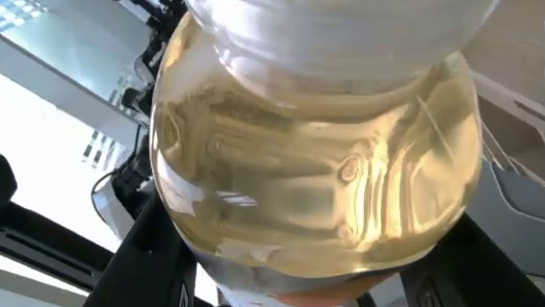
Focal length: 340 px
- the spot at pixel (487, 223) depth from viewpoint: 1078 millimetres
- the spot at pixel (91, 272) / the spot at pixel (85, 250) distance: 19 millimetres
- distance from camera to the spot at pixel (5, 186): 252 millimetres
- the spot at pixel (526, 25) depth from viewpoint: 566 millimetres
